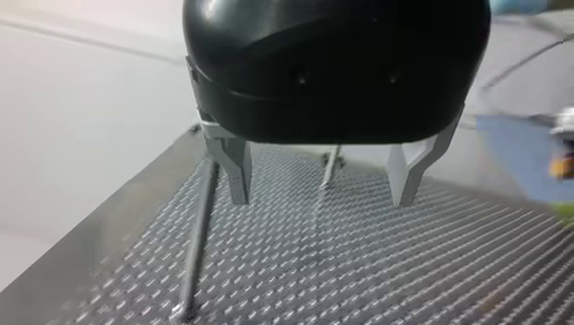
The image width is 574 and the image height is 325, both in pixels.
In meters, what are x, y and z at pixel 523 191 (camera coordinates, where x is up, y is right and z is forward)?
(-0.034, 0.486, 0.867)

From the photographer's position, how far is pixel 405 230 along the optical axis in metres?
0.54

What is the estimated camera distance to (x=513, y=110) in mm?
1378

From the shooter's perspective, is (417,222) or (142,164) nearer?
(417,222)

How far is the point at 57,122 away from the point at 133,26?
372 millimetres

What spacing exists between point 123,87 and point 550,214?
1100mm

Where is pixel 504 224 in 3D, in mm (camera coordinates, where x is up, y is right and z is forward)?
(-76, 330, 641)

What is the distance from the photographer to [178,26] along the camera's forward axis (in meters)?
1.22

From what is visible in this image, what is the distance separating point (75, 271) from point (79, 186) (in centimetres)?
111.4

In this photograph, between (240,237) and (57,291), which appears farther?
(240,237)

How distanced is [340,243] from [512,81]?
1160mm

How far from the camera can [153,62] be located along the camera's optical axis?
1163 mm

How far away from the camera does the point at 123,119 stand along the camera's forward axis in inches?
48.52

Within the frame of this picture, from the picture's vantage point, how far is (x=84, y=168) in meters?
1.30

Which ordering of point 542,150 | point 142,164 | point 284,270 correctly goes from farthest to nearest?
point 142,164, point 542,150, point 284,270

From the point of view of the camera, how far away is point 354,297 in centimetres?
38.8

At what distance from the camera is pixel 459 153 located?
121.4cm
